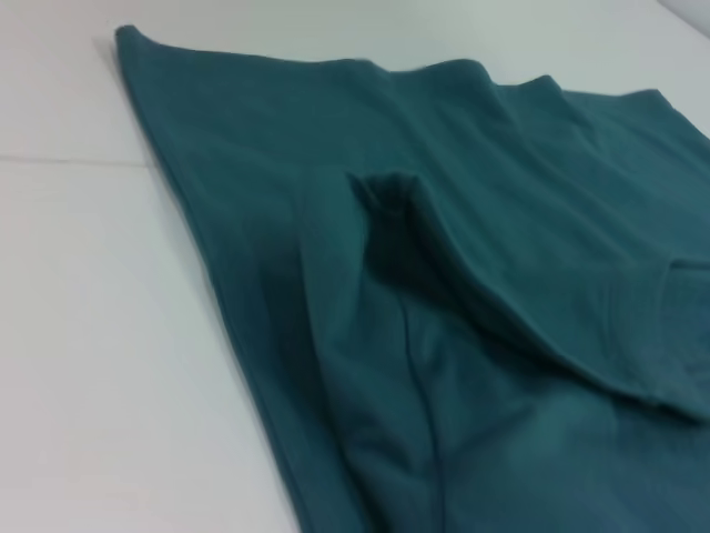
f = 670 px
Of the two, pixel x=114, y=366 and pixel x=72, y=53, the one nearest the camera is pixel x=114, y=366.
From the viewpoint of this photo, pixel x=458, y=356 is 28.5 cm away.
The straight-line distance between pixel x=363, y=179 and pixel x=344, y=304 is 4.8 cm.
